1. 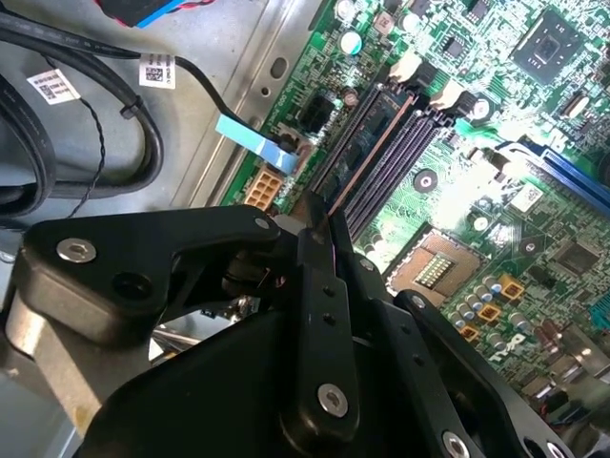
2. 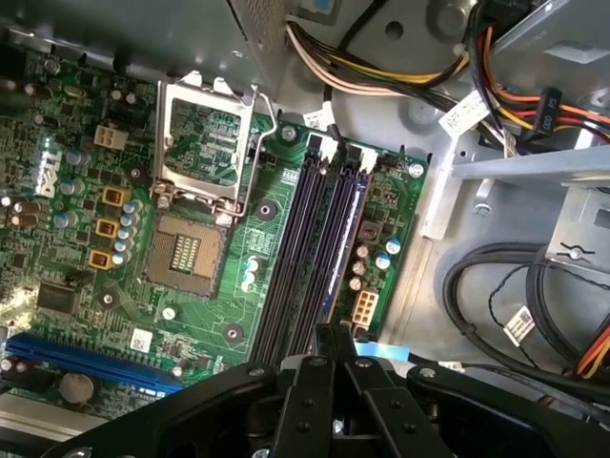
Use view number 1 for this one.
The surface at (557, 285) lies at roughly 0.217 m from the camera.
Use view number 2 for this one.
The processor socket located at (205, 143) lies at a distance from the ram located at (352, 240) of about 0.096 m.
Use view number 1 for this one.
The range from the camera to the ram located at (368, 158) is 0.169 m.
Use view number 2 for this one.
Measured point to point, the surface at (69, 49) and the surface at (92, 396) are 0.199 m apart.
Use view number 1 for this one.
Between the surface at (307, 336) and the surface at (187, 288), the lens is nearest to the surface at (307, 336).
